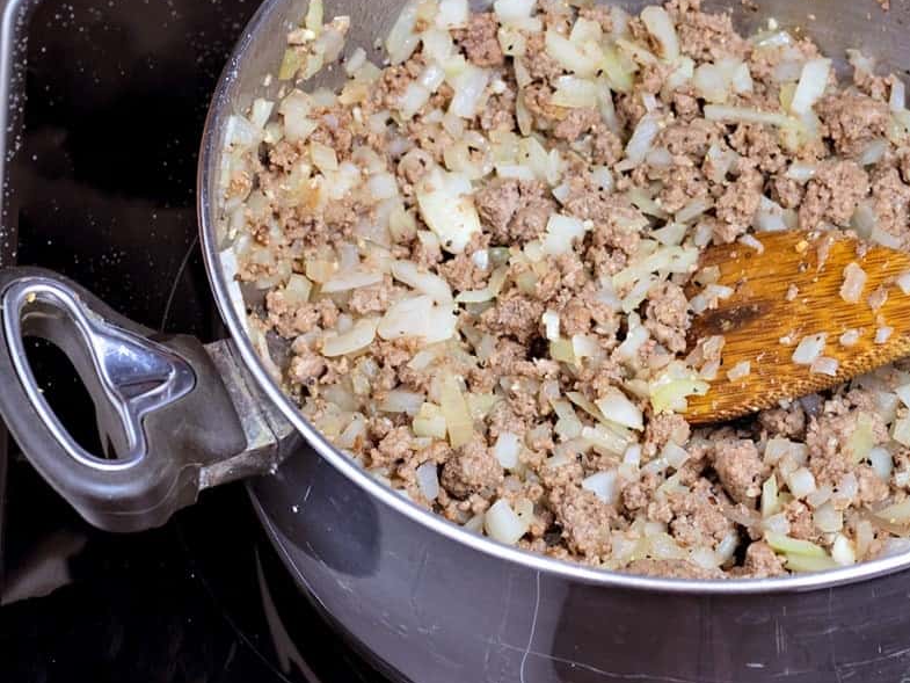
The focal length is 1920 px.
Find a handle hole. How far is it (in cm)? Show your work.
Position in the image: (66, 394)
Edge pixels: (31, 336), (109, 459)
Apparent span = √((109 - 31)² + (459 - 336)²) = 146 px
Actual span ≈ 3.7 cm
Depth = focal length · actual span / apparent span = 1920 · 3.7 / 146 = 48.7 cm
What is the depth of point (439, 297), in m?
0.496
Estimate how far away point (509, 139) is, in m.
0.523
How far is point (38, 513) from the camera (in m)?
0.482
